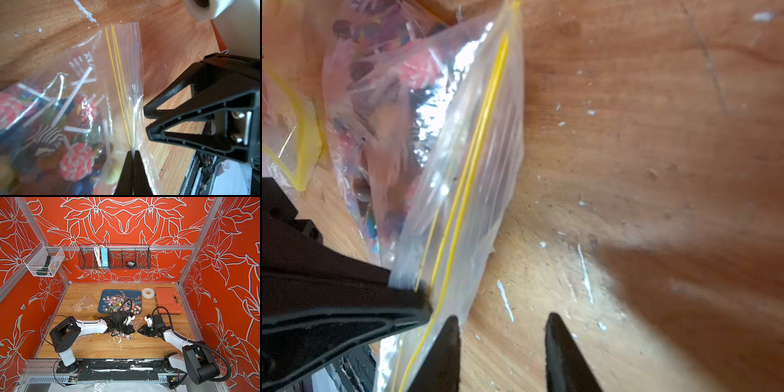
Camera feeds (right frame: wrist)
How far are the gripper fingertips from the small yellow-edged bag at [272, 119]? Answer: The small yellow-edged bag at [272, 119] is 34.9 centimeters away.
